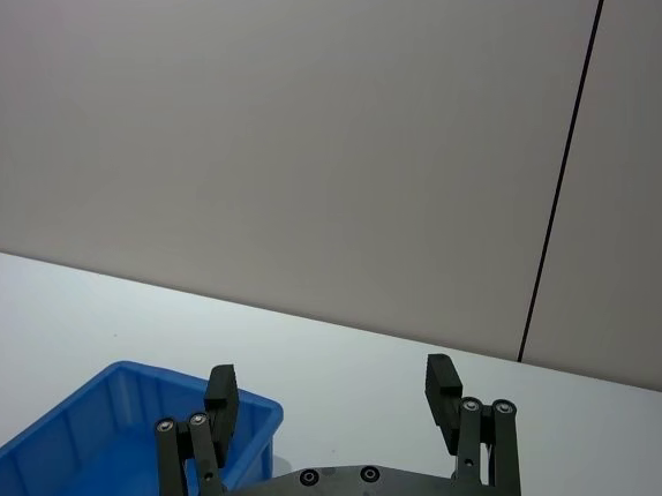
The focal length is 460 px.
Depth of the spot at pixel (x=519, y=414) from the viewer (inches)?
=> Its depth is about 19 inches.
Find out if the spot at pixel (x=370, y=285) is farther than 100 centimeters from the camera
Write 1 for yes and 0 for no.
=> 0
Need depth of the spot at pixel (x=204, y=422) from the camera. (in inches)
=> Maybe 5 inches.
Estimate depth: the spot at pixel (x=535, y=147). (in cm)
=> I'd say 48 centimeters.
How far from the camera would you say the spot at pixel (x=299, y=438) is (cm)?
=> I'd estimate 44 centimeters.
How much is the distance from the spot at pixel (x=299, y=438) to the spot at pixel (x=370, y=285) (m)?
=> About 0.23 meters, straight-line.
